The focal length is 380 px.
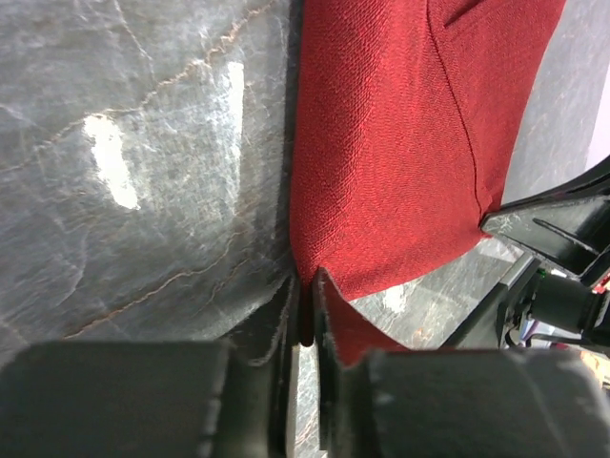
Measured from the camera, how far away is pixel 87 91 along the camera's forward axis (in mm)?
87

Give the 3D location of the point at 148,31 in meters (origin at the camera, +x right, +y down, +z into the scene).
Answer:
(-0.041, -0.050, 0.094)

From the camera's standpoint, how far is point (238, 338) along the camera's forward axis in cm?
8.1

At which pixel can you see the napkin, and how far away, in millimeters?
[381, 143], 170 millimeters

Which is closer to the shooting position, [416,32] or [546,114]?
[416,32]

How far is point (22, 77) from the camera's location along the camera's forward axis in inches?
3.09

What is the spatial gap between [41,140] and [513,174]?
0.354 metres

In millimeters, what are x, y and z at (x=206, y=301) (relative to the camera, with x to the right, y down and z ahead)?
(-35, 24, 127)

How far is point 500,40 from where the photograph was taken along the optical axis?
0.729ft

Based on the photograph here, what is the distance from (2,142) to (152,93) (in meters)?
0.036

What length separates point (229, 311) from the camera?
0.443 ft

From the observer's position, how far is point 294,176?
0.454 ft

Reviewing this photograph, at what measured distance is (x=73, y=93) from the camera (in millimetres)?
86

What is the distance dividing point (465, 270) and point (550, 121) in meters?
0.207

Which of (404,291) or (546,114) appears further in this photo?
(546,114)

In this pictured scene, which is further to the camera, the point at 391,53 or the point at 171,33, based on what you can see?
the point at 391,53

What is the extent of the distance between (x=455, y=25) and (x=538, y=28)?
10.1 cm

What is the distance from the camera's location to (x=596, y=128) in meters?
0.589
